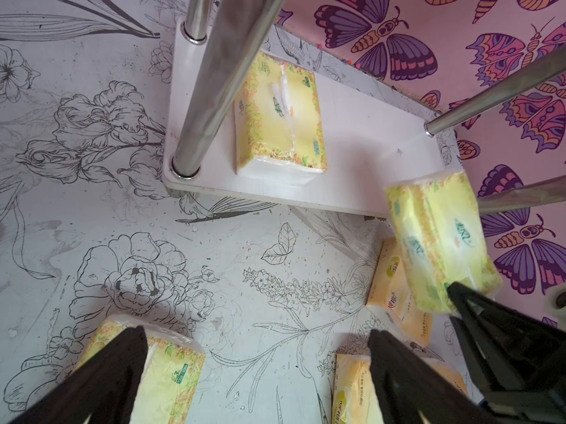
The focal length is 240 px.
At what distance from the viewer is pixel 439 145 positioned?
640 mm

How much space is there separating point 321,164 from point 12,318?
1.006 feet

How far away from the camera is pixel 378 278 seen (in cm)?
39.3

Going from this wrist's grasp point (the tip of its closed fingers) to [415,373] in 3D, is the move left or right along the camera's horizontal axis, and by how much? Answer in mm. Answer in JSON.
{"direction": "right", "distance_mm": 50}

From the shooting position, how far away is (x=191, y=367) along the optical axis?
20.8cm

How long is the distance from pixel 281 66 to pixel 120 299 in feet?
0.93

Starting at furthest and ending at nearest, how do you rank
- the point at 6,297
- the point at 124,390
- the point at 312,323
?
1. the point at 312,323
2. the point at 6,297
3. the point at 124,390

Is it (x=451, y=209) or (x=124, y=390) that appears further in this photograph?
(x=451, y=209)

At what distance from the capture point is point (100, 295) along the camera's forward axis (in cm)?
21.4

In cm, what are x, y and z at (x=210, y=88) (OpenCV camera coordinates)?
(-4.1, -6.5, 12.9)

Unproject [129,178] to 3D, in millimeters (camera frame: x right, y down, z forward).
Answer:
(-173, -35, 250)

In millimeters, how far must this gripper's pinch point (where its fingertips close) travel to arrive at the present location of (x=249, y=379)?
219

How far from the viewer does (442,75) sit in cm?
61.6

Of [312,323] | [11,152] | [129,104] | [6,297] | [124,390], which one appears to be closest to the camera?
[124,390]

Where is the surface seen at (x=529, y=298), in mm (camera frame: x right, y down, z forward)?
(533, 176, 585)

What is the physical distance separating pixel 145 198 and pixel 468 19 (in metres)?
0.66

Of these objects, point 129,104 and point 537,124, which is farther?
point 537,124

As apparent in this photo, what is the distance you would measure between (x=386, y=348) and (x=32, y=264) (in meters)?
0.28

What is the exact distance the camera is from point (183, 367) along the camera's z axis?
20.4 cm

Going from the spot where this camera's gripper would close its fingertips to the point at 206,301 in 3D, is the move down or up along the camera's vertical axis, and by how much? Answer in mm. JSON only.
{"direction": "down", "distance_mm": 46}

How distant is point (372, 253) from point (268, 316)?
0.707 feet

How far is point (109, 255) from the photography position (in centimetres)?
22.4

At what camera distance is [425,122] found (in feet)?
1.61

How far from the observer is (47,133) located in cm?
21.9

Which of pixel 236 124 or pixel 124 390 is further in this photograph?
pixel 236 124

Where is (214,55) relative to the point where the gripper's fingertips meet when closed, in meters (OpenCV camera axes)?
(-0.025, -0.122, 0.019)

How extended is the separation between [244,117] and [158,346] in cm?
21.0
